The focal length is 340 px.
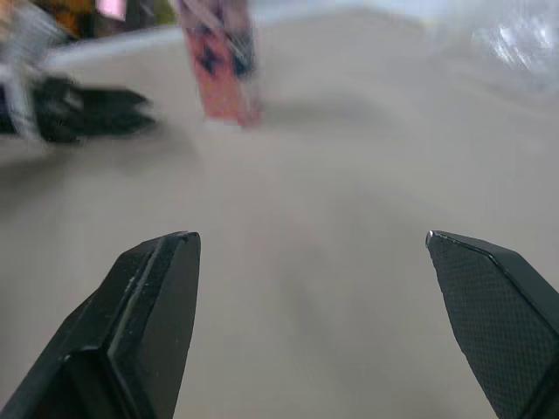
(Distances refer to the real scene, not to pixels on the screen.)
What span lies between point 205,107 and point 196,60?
0.05m

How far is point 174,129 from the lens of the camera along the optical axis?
361 mm

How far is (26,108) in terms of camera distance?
0.29 metres

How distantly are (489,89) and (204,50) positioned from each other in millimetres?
319

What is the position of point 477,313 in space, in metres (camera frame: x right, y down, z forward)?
(0.045, 0.024, 0.077)

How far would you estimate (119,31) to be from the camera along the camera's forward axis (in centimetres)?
80.6

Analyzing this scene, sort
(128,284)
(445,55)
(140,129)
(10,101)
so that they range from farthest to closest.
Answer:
(445,55), (140,129), (10,101), (128,284)

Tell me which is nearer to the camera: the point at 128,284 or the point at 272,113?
the point at 128,284

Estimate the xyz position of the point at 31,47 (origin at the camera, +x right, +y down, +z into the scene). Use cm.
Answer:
(-20.4, -13.3, 27.4)

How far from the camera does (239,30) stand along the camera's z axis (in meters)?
0.30

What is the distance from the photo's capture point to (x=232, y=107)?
35.1 centimetres

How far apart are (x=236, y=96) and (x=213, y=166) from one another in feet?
0.28

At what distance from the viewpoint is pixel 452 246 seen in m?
0.09

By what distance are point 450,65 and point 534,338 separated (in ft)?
1.53

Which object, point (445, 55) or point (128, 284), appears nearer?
point (128, 284)

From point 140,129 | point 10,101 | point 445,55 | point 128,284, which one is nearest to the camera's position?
point 128,284

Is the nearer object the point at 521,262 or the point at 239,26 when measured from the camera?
the point at 521,262

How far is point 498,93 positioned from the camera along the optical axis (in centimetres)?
37.9

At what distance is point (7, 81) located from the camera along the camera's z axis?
276mm

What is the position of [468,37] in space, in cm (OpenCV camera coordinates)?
(24.1, -22.4, 43.4)

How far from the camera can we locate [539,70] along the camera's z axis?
348 mm

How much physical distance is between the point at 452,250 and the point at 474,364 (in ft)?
0.09
